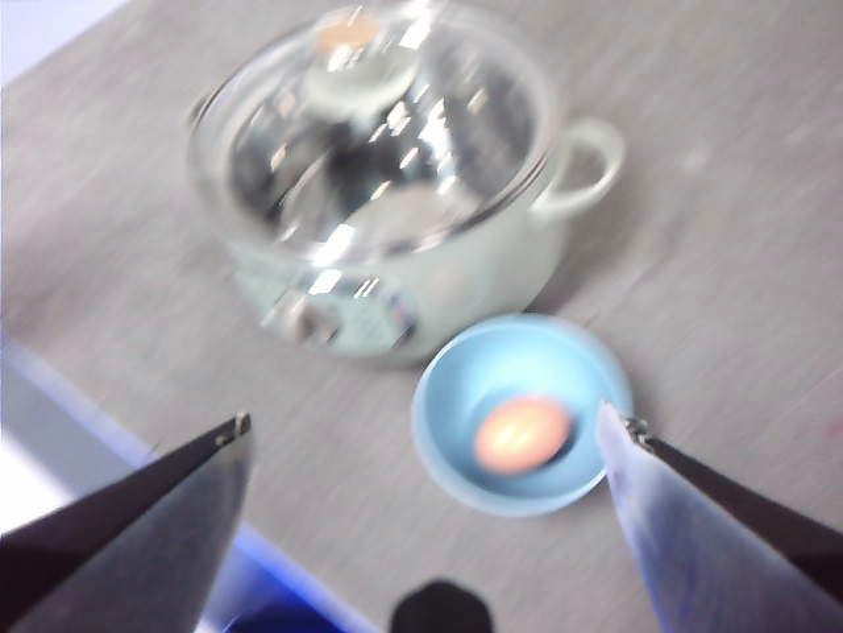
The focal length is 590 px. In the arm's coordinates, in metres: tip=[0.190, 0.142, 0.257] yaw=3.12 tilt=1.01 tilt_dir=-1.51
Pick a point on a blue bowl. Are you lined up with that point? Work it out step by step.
Blue bowl: pixel (507, 356)
Where the gripper would land if lowered vertically: (479, 626)
Error right in the image ≈ 0.026 m
Error up in the image ≈ 0.152 m
Image right, in the arm's axes = (cos(yaw), sin(yaw)) = (cos(3.12), sin(3.12)) = (-1.000, 0.022)
Image up, in the arm's axes = (-sin(yaw), cos(yaw)) = (-0.022, -1.000)
Move = error right * image right + error up * image up = 0.026 * (-1.000, 0.022) + 0.152 * (-0.022, -1.000) = (-0.029, -0.151) m
Goal = tip + move = (0.190, 0.142) + (-0.029, -0.151) = (0.161, -0.009) m
Distance to move = sqrt((-0.029)^2 + (-0.151)^2) = 0.154 m
Lined up (within 0.02 m)? 0.154 >= 0.02, so no
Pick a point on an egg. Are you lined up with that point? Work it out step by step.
Egg: pixel (524, 429)
Where the gripper would land if lowered vertically: (479, 626)
Error right in the image ≈ 0.032 m
Error up in the image ≈ 0.096 m
Image right, in the arm's axes = (cos(yaw), sin(yaw)) = (cos(3.12), sin(3.12)) = (-1.000, 0.022)
Image up, in the arm's axes = (-sin(yaw), cos(yaw)) = (-0.022, -1.000)
Move = error right * image right + error up * image up = 0.032 * (-1.000, 0.022) + 0.096 * (-0.022, -1.000) = (-0.034, -0.095) m
Goal = tip + move = (0.190, 0.142) + (-0.034, -0.095) = (0.156, 0.047) m
Distance to move = sqrt((-0.034)^2 + (-0.095)^2) = 0.101 m
Lined up (within 0.02 m)? 0.101 >= 0.02, so no
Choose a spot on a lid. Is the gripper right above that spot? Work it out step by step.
Lid: pixel (326, 144)
Where the gripper would land if lowered vertically: (479, 626)
Error right in the image ≈ -0.100 m
Error up in the image ≈ 0.307 m
Image right, in the arm's axes = (cos(yaw), sin(yaw)) = (cos(3.12), sin(3.12)) = (-1.000, 0.022)
Image up, in the arm's axes = (-sin(yaw), cos(yaw)) = (-0.022, -1.000)
Move = error right * image right + error up * image up = -0.100 * (-1.000, 0.022) + 0.307 * (-0.022, -1.000) = (0.093, -0.309) m
Goal = tip + move = (0.190, 0.142) + (0.093, -0.309) = (0.283, -0.167) m
Distance to move = sqrt(0.093^2 + (-0.309)^2) = 0.323 m
Lined up (within 0.02 m)? 0.323 >= 0.02, so no
